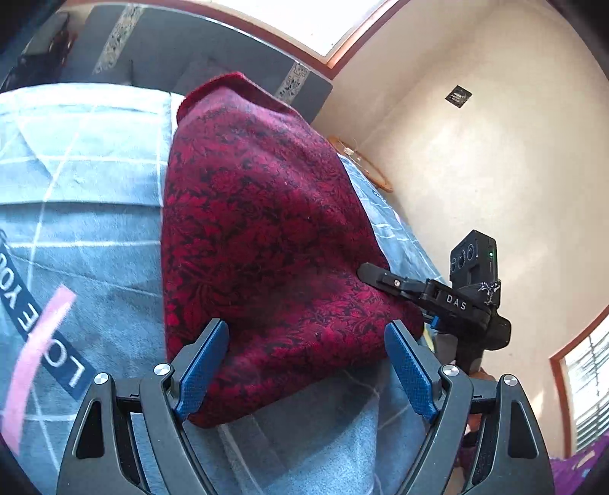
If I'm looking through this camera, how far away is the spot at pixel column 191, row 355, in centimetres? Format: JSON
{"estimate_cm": 7.9}

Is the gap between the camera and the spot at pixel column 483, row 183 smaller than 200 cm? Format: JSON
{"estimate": true}

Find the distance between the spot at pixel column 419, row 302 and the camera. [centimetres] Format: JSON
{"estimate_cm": 17.6}

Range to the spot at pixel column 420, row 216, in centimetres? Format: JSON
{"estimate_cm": 152.8}

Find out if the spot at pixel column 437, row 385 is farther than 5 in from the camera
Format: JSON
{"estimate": false}

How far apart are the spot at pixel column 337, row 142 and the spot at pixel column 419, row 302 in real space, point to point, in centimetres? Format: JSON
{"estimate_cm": 143.7}

